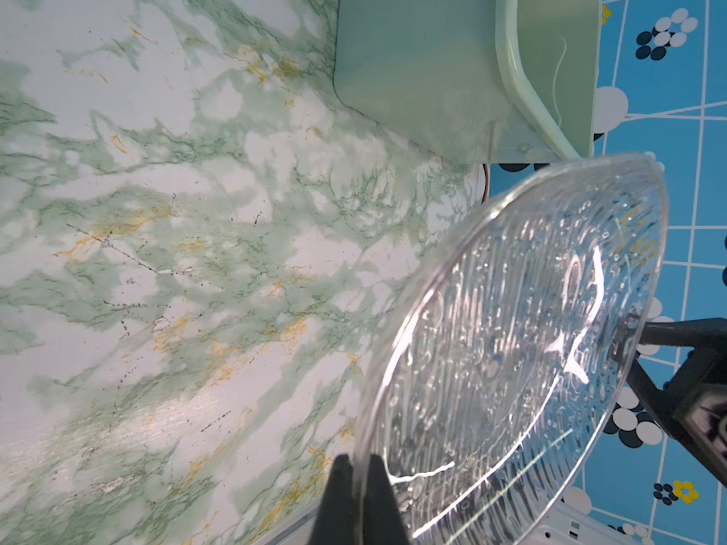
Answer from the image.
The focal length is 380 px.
> distance camera point column 189, row 454
Roughly is fine. Reply in plain English.
That's 0.31 m.
> distance camera point column 368, row 89
Roughly is fine. Reply in plain English.
That's 0.37 m.
> distance camera point column 87, row 498
Roughly is fine. Reply in plain English.
That's 0.25 m.
> distance camera point column 518, row 423
Roughly is fine. Reply in plain English.
That's 0.16 m.
